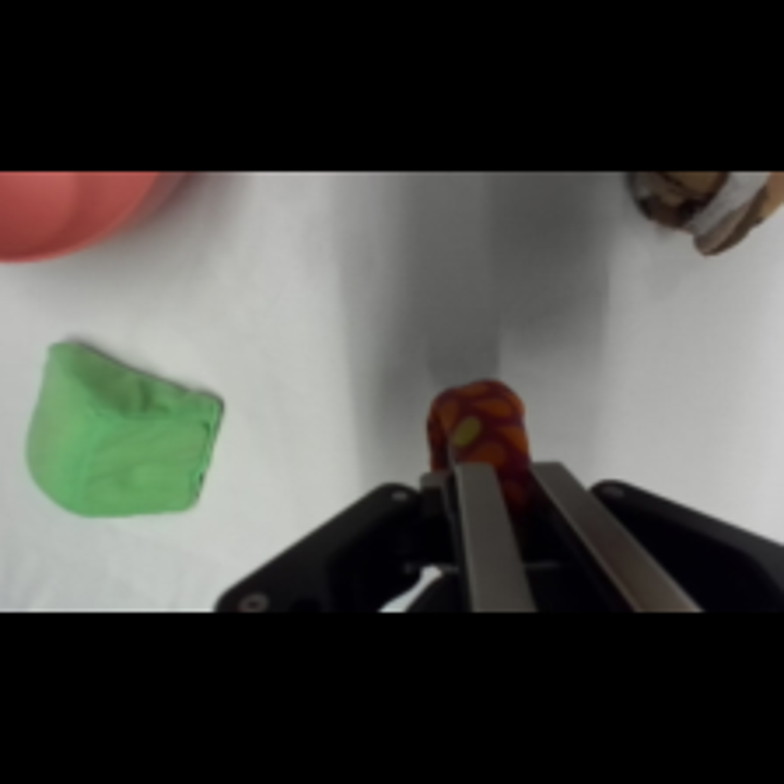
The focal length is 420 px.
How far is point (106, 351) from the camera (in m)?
0.240
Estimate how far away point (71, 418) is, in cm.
20.6
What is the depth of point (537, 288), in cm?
22.1
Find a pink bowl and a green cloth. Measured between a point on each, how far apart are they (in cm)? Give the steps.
Pink bowl: at (43, 215), depth ~ 19.7 cm
Green cloth: at (106, 439), depth ~ 21.1 cm
Offset across the image ~ 10.8 cm
Depth offset = 21.1 - 19.7 = 1.4 cm
Total distance = sqrt(offset across the image**2 + depth offset**2) = sqrt(10.8**2 + 1.4**2) = 10.9 cm
